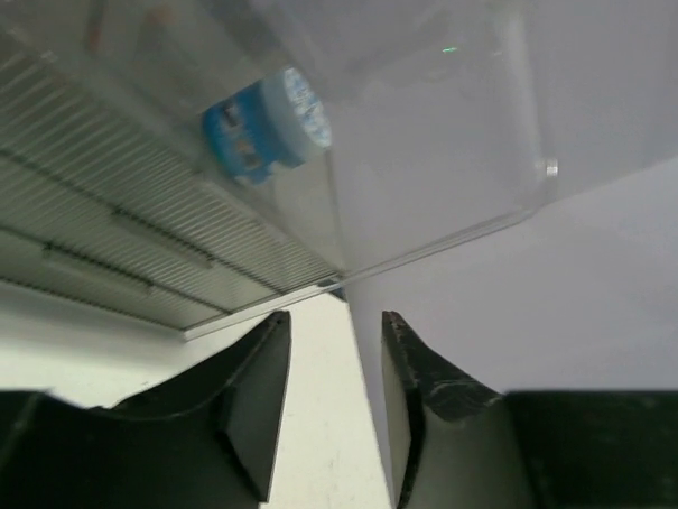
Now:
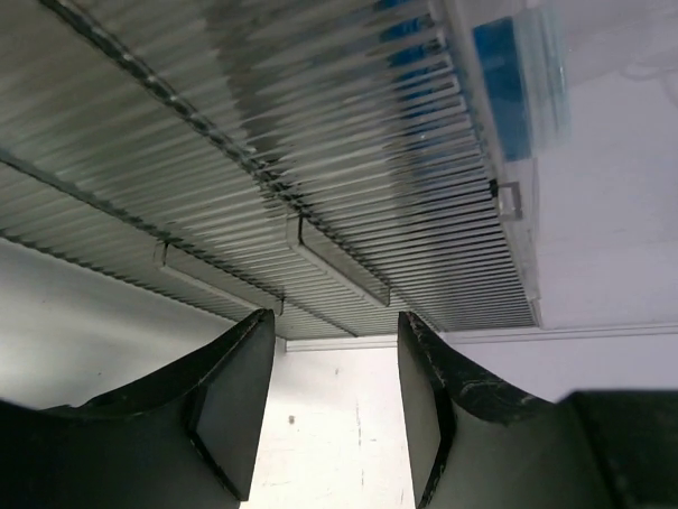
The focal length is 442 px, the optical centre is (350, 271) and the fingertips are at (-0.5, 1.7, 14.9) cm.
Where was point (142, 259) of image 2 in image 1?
[28, 260]
